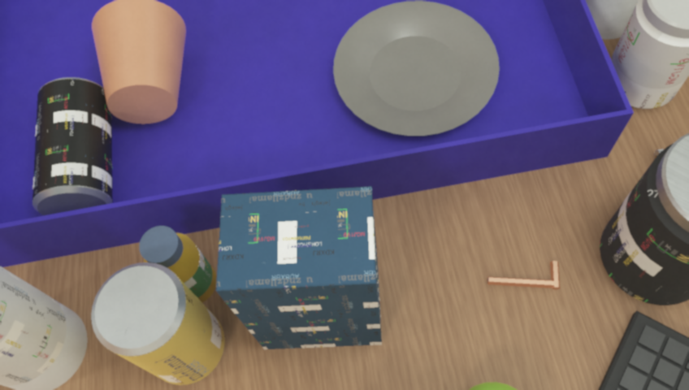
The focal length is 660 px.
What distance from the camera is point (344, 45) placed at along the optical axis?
66.2 cm

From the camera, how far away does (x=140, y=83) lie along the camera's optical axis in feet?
1.924

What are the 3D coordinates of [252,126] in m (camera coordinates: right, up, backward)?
(-0.091, 0.067, -0.647)

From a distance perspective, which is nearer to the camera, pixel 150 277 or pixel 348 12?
pixel 150 277

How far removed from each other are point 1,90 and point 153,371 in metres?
0.379

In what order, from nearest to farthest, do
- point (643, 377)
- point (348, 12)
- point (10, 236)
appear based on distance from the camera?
point (643, 377) < point (10, 236) < point (348, 12)

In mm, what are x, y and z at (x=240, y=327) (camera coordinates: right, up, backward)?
(-89, -113, -563)

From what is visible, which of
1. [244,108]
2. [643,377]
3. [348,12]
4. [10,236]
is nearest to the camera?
[643,377]

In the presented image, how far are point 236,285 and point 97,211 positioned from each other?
0.641 feet

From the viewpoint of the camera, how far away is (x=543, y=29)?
67.2 cm

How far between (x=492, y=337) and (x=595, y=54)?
0.265m

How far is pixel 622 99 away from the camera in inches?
21.51

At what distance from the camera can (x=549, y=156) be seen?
58.6 cm

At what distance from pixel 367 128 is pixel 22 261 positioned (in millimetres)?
341

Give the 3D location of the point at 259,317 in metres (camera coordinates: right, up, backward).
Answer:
(-0.060, -0.086, -0.461)

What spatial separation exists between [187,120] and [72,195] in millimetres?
140

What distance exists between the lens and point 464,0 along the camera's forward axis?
695 millimetres

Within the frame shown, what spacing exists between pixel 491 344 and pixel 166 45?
0.397 meters

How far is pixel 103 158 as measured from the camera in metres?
0.593

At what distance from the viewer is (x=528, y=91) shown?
64.1 cm

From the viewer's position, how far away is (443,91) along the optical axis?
2.111ft

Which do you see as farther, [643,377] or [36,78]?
[36,78]
